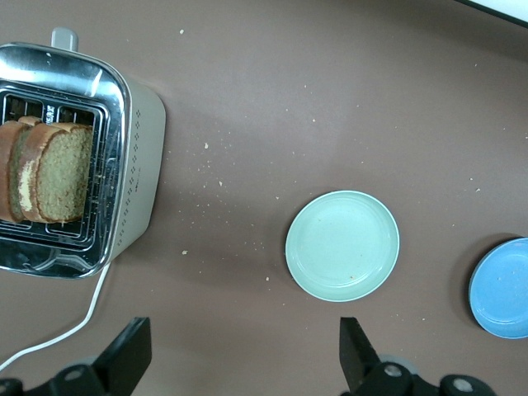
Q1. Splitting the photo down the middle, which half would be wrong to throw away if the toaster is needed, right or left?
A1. left

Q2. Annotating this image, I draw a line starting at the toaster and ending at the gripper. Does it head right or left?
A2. right

